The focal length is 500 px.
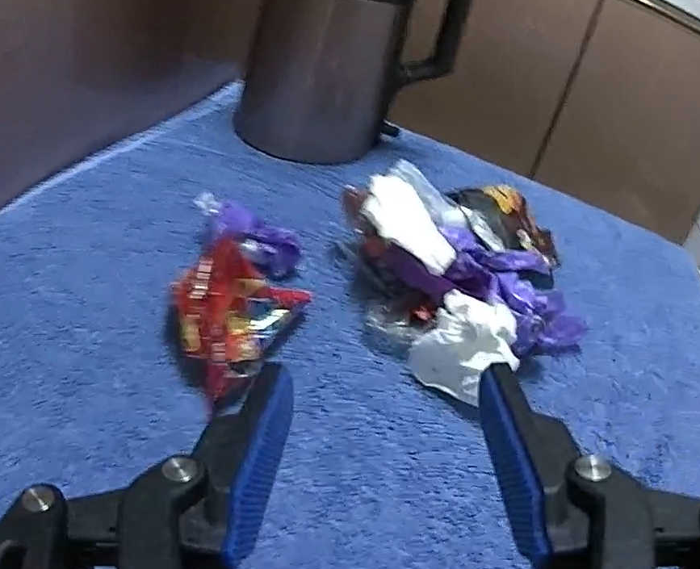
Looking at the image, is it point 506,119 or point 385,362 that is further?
point 506,119

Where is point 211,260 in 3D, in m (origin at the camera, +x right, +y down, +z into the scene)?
(-0.069, -0.011, 0.240)

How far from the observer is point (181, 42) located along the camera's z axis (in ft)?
1.446

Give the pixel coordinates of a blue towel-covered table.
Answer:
(13, 345)

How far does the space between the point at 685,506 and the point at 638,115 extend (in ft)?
3.793

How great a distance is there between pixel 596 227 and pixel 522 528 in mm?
490

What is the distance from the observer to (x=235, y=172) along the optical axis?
0.421m

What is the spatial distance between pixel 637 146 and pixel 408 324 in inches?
39.71

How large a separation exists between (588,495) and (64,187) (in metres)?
0.406

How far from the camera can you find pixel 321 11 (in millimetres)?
376

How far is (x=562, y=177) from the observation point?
111.7 centimetres

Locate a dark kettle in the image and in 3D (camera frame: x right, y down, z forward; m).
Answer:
[348,31], at (-0.004, -0.219, 0.390)

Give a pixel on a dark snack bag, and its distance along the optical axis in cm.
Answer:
(505, 214), 37.4 cm

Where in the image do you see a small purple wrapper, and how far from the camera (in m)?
(257, 237), 0.321 m

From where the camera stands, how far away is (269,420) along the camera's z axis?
3.91 inches

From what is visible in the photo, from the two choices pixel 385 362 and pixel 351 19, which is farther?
pixel 351 19

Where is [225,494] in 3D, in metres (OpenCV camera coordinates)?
(-0.021, 0.035, 0.076)

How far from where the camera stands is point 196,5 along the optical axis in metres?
0.429

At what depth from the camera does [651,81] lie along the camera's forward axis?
90.0 centimetres

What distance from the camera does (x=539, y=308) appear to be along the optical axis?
287 mm

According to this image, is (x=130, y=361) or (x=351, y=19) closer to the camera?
(x=130, y=361)

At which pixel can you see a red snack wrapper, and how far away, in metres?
(228,319), 0.254 metres
